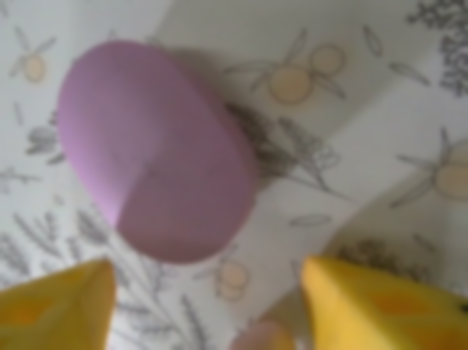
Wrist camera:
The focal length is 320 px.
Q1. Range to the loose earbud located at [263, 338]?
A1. ~3.6 inches

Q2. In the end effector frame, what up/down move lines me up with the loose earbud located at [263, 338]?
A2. down 0.6 inches

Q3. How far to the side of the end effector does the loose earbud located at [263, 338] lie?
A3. right 0.6 inches

